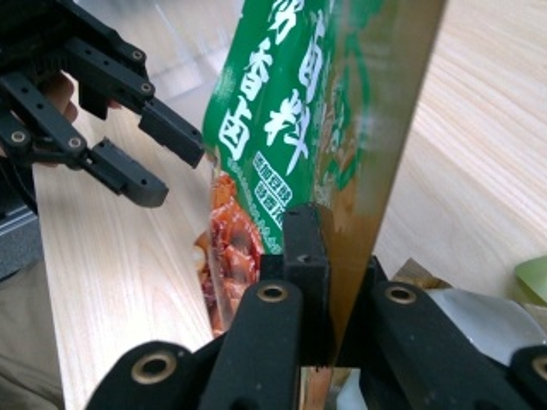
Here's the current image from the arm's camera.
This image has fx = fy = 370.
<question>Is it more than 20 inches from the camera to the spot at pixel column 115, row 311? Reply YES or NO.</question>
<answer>NO</answer>
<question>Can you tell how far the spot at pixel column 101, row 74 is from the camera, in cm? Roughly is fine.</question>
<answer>It's about 20 centimetres away.</answer>
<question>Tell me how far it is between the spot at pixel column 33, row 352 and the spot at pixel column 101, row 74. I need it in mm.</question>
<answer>Close to 274 millimetres.</answer>
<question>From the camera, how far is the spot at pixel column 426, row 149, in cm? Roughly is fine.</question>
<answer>Looks like 27 centimetres.</answer>
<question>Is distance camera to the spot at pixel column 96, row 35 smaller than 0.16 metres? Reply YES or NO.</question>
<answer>NO</answer>
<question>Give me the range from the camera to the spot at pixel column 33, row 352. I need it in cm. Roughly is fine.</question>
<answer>Estimated at 34 centimetres.</answer>
